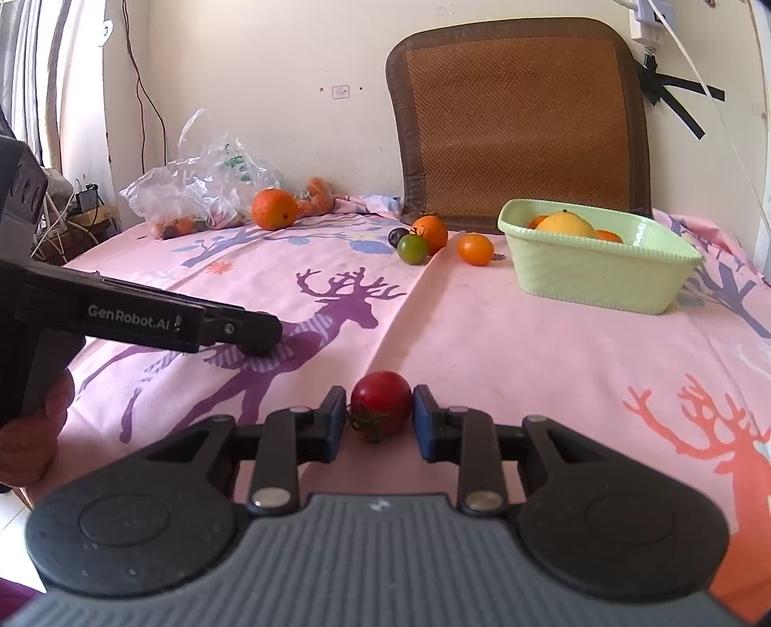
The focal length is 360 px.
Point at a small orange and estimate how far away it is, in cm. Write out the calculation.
Location: (475, 249)
Endpoints: (458, 243), (493, 255)
Apparent span = √((493 − 458)² + (255 − 243)²) = 37 px
Actual span ≈ 3.5 cm
Depth = focal length × actual span ÷ apparent span = 360 × 3.5 ÷ 37 = 34.1 cm
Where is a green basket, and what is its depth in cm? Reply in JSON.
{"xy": [638, 275], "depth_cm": 20.6}
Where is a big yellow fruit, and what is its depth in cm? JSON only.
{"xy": [566, 223], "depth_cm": 23.7}
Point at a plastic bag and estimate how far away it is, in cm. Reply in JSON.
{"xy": [205, 190], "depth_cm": 55.1}
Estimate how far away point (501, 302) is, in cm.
25.4
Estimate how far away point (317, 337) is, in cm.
22.6
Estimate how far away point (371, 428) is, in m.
0.13
